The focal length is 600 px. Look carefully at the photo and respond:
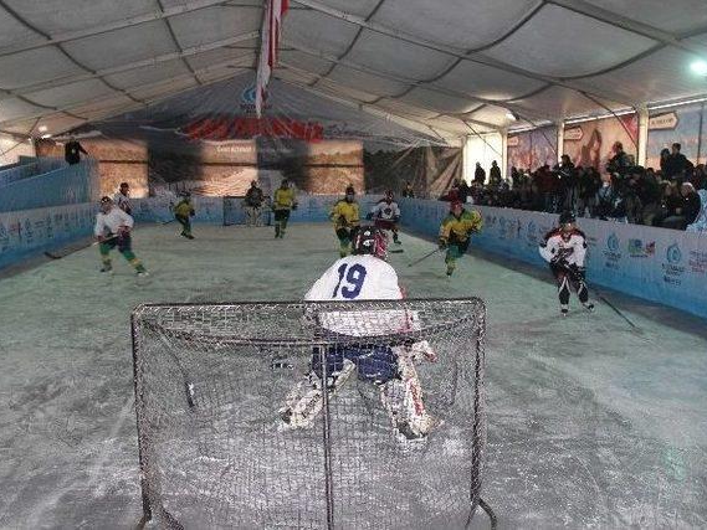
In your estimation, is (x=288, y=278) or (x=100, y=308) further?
(x=288, y=278)

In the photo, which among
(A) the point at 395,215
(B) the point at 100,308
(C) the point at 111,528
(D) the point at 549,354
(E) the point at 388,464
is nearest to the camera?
(C) the point at 111,528

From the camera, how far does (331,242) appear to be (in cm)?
2017

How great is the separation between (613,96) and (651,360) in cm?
1114

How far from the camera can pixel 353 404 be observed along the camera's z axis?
5.63 meters

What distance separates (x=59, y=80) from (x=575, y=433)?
19.0m

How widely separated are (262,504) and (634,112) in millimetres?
16904

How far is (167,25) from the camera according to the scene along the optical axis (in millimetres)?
16682

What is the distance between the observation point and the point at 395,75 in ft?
67.2

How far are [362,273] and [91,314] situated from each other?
253 inches

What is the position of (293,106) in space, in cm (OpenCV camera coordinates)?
(-293, -782, 2961)

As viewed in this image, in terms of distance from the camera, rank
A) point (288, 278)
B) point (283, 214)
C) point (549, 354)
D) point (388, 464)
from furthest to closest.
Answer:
point (283, 214)
point (288, 278)
point (549, 354)
point (388, 464)

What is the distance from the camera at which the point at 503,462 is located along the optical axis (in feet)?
14.9

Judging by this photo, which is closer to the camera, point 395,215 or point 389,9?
point 389,9

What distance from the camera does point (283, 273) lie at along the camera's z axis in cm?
1356

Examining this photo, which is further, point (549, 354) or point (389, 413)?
point (549, 354)

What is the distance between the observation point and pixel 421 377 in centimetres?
636

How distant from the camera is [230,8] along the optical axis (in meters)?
16.9

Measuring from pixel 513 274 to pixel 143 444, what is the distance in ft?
36.3

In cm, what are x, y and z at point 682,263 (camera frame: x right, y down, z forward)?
(536, -2, 981)

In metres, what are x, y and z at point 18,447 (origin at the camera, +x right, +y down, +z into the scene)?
(-2.68, 1.46, 4.80)

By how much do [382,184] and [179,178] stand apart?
10118 mm

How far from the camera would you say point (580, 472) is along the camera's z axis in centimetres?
436
